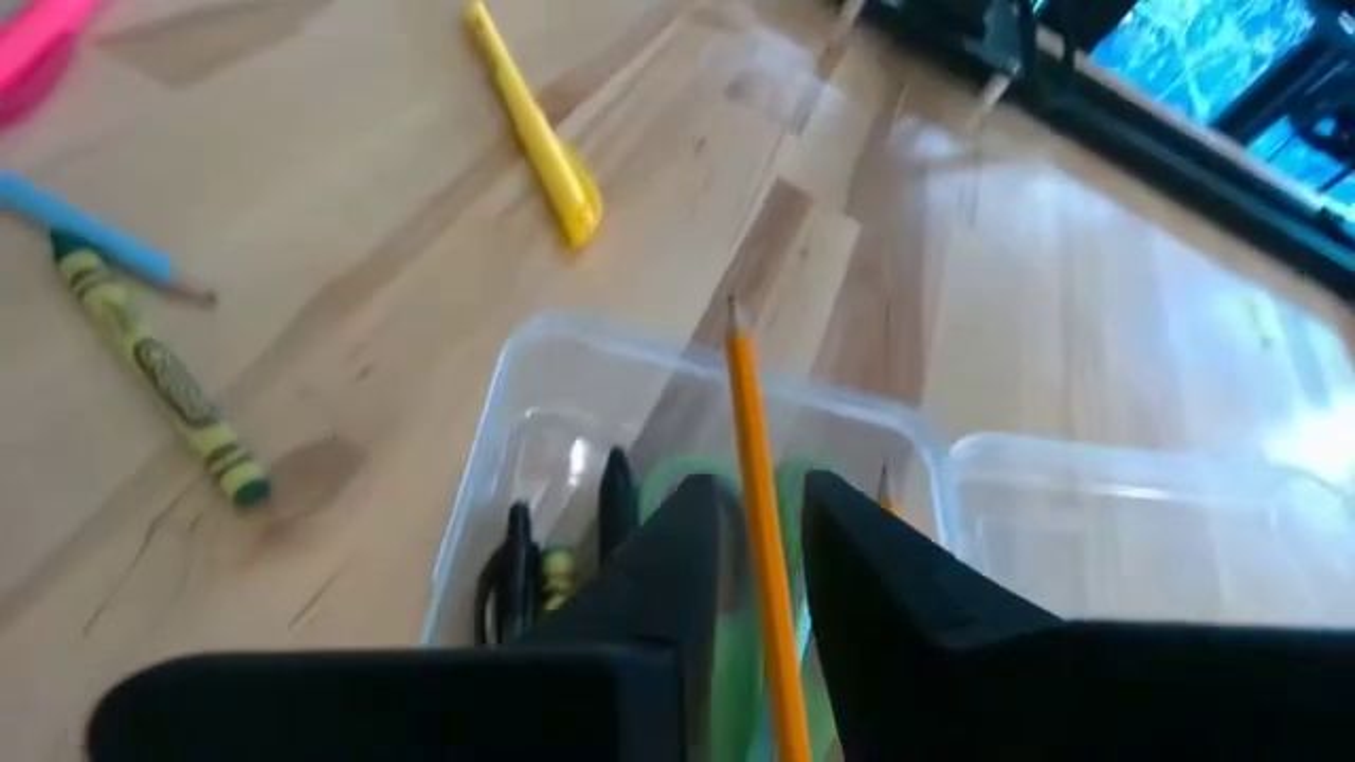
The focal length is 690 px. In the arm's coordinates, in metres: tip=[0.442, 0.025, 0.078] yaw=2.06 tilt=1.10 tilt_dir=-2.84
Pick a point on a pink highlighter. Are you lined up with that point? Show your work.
Pink highlighter: at (45, 43)
Where the gripper would land, going straight down: (614, 667)
Gap right in the picture ≈ -0.191 m
Gap up in the picture ≈ 0.152 m
Picture right, in the arm's axes = (cos(yaw), sin(yaw)) = (cos(2.06), sin(2.06)) = (-0.470, 0.883)
Picture up, in the arm's axes = (-sin(yaw), cos(yaw)) = (-0.883, -0.470)
Move = gap right · picture right + gap up · picture up = -0.191 · (-0.470, 0.883) + 0.152 · (-0.883, -0.470) = (-0.044, -0.240) m
New position = tip + move = (0.442, 0.025) + (-0.044, -0.240) = (0.398, -0.215) m
Distance to move = √((-0.044)² + (-0.240)²) = 0.244 m
Lined up (within 0.02 m)? 0.244 ≥ 0.02, so no
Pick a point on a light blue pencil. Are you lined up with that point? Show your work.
Light blue pencil: at (26, 200)
Where the gripper would land, going straight down: (614, 667)
Gap right in the picture ≈ -0.170 m
Gap up in the picture ≈ 0.096 m
Picture right, in the arm's axes = (cos(yaw), sin(yaw)) = (cos(2.06), sin(2.06)) = (-0.470, 0.883)
Picture up, in the arm's axes = (-sin(yaw), cos(yaw)) = (-0.883, -0.470)
Move = gap right · picture right + gap up · picture up = -0.170 · (-0.470, 0.883) + 0.096 · (-0.883, -0.470) = (-0.005, -0.195) m
New position = tip + move = (0.442, 0.025) + (-0.005, -0.195) = (0.437, -0.170) m
Distance to move = √((-0.005)² + (-0.195)²) = 0.195 m
Lined up (within 0.02 m)? 0.195 ≥ 0.02, so no
